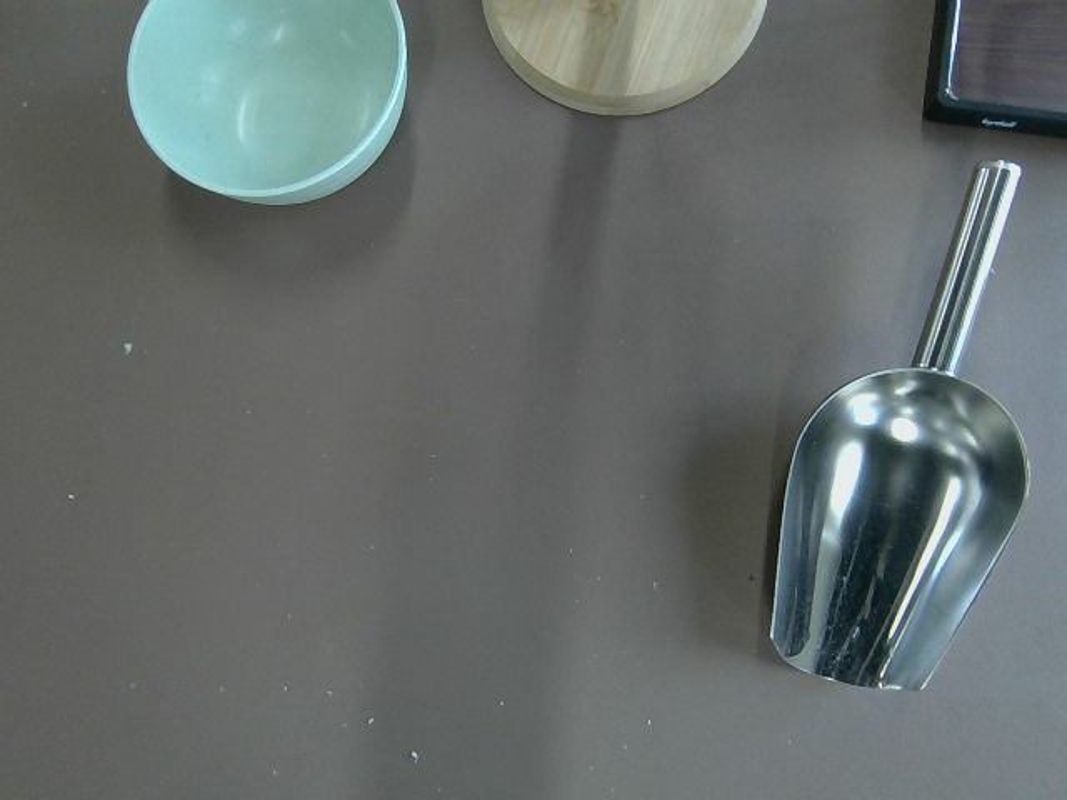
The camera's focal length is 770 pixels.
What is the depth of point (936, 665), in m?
0.34
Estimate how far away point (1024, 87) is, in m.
0.38
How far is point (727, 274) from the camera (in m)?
0.39
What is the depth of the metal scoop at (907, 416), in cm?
31.2
